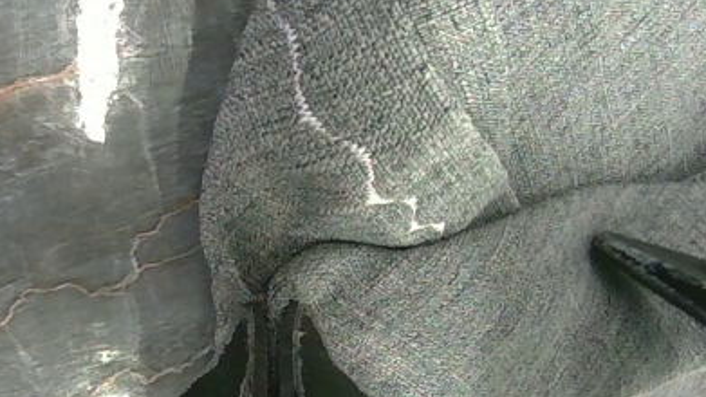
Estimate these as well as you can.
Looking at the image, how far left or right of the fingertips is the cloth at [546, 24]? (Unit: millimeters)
Around 65 millimeters right.
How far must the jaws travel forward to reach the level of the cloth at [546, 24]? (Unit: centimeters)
6.7 centimeters or so.
